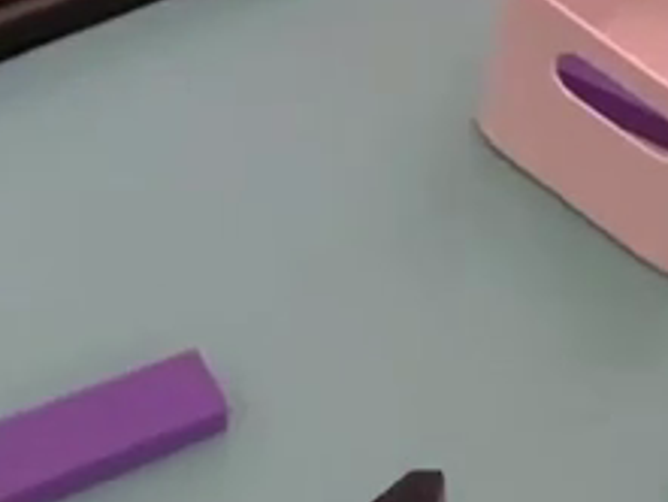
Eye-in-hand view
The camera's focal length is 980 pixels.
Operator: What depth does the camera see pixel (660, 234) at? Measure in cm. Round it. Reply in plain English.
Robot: The range from the camera to pixel (660, 234) is 37 centimeters.
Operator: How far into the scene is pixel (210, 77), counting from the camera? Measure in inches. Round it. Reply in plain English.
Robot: The z-distance from the camera to pixel (210, 77) is 16 inches.
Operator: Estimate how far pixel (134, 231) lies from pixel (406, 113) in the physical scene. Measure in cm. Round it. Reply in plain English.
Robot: The real-world distance between pixel (406, 113) and pixel (134, 231) is approximately 13 centimeters.
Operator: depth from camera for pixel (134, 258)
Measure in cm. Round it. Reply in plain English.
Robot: The range from the camera to pixel (134, 258) is 35 centimeters.
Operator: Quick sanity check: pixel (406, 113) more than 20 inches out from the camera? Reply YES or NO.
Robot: NO.
